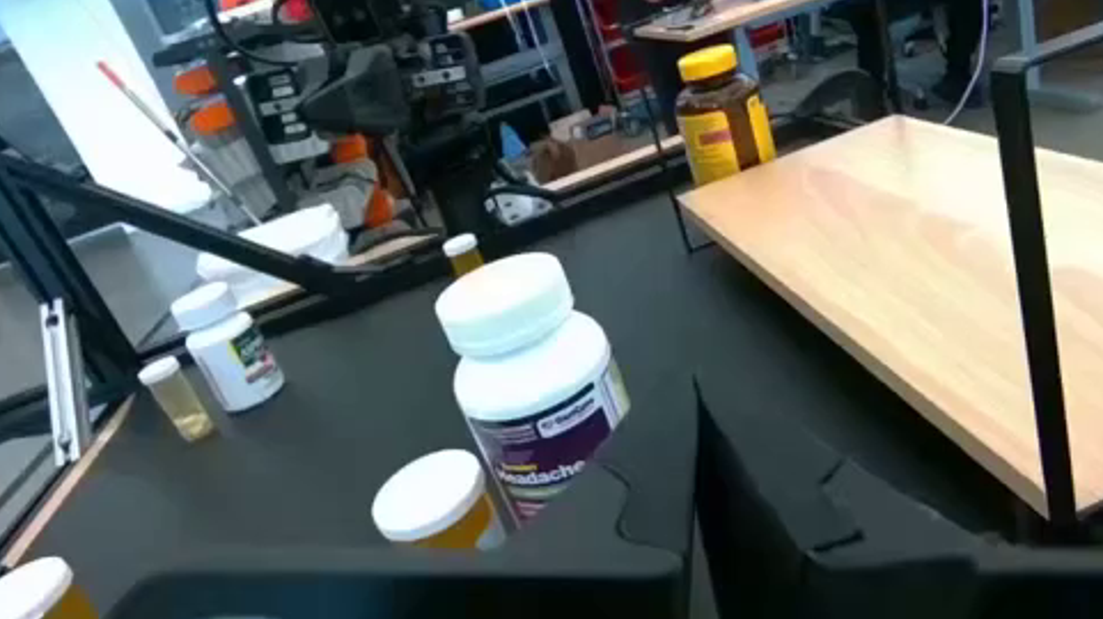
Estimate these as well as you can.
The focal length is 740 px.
Prompt: The arm nudges the white cap near 503,308 directly toward the white bottle near 232,356. In which image direction does the white cap near 503,308 move, right or left?
Response: Left.

Prompt: If this photo were flipped left to right, would the white cap near 503,308 appear to the right or left of the white bottle near 232,356?
Response: Left.

Prompt: If this photo were printed and then turned round through a half circle, which side would the small bottle near 161,377 be on, left or right?
Response: Right.

